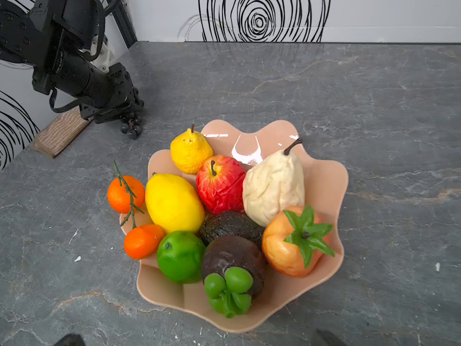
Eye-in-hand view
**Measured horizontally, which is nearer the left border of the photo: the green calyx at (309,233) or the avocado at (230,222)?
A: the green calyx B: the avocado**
B

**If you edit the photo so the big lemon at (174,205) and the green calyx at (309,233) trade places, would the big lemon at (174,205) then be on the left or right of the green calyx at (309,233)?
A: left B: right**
B

